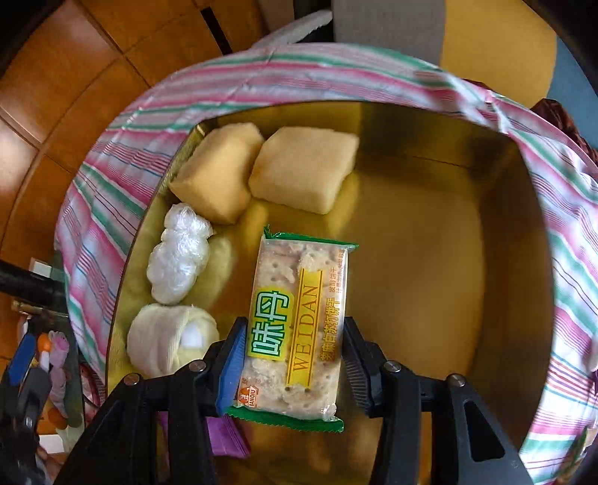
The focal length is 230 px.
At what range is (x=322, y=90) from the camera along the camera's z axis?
8.60 inches

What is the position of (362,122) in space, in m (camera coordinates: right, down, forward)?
(0.052, -0.106, 0.147)

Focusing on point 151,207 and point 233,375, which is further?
point 151,207

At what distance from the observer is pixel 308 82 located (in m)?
0.230

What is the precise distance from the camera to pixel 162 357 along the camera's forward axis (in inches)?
4.42

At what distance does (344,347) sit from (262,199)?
130mm

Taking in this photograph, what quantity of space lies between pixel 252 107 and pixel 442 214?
0.246 metres

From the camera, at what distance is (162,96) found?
1.172 ft

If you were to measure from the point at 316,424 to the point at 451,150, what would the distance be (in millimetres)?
211

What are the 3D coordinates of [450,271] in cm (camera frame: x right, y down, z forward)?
(10.9, 0.7, 13.3)

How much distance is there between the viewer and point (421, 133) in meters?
0.136

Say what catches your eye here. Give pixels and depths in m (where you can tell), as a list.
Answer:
- crinkly rectangular cracker packet (299, 320): 0.106 m
- glossy gold tray (497, 224)

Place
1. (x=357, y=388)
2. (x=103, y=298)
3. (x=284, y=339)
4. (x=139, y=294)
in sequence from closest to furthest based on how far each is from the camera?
(x=357, y=388), (x=284, y=339), (x=139, y=294), (x=103, y=298)

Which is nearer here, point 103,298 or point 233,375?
point 233,375

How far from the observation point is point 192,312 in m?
0.128

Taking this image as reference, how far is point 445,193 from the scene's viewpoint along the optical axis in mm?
149

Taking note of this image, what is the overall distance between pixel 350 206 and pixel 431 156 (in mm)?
88

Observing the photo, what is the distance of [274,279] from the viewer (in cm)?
11.4
